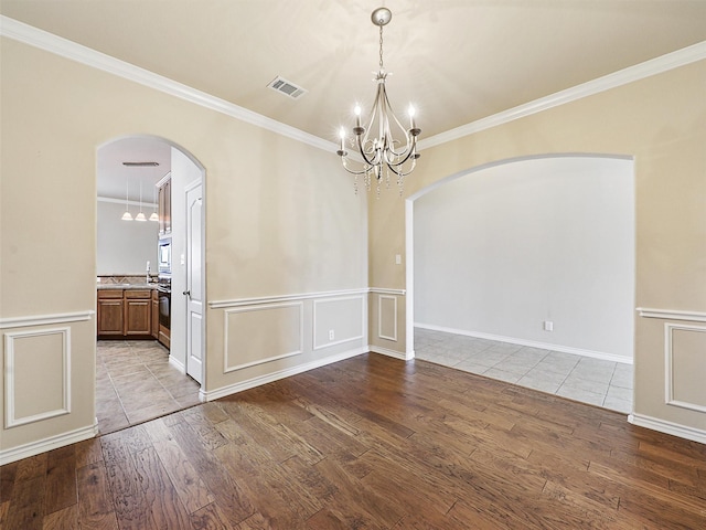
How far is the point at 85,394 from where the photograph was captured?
7.59 ft

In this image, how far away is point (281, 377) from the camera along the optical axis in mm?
3516

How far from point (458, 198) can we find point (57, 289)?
5.63 meters

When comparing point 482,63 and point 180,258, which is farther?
point 180,258

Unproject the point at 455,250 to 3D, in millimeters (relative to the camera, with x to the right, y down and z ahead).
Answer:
(1949, -285, 5797)

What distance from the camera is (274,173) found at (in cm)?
346

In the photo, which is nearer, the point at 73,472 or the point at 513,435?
the point at 73,472

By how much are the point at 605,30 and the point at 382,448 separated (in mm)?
3353

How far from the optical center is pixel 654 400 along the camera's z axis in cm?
247

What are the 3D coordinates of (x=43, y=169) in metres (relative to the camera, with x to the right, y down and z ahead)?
(-2.19, -0.67, 2.15)

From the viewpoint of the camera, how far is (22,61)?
2.08 meters

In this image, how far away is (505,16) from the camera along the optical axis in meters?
1.99

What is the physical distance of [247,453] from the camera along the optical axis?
215 centimetres

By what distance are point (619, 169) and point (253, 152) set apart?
4.76 m

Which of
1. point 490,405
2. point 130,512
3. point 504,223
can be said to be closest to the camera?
point 130,512

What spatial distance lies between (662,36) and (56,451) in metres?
5.24

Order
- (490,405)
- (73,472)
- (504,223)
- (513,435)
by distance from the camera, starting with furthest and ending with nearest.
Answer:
(504,223) → (490,405) → (513,435) → (73,472)

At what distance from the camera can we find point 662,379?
8.04 feet

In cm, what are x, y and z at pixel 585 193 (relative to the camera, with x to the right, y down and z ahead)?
(334, -102, 437)

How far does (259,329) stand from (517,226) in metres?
4.32

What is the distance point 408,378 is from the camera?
11.6 ft

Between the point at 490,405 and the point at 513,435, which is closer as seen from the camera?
the point at 513,435

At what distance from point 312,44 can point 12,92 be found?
6.74 ft
